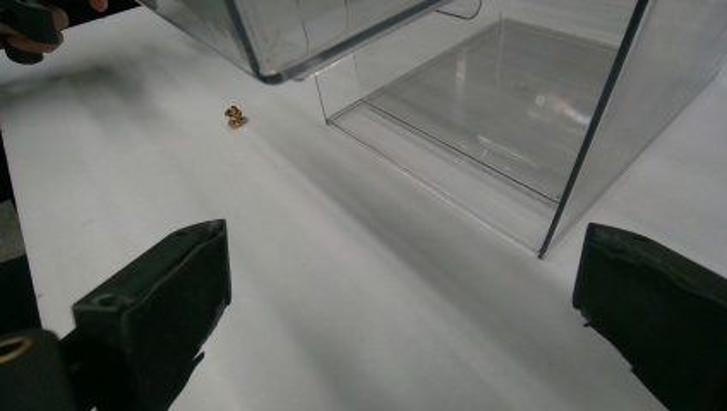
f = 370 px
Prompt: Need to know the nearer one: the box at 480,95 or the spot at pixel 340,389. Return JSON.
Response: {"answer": "spot at pixel 340,389"}

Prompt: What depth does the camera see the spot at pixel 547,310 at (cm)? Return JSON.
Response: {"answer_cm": 14.4}

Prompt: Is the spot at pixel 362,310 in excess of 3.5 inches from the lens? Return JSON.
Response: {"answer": true}

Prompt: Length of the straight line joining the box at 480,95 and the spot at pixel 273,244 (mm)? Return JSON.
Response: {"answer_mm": 164}

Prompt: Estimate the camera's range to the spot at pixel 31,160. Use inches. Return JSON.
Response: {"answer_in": 10.6}

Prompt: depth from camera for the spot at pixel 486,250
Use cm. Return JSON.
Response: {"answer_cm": 16.6}

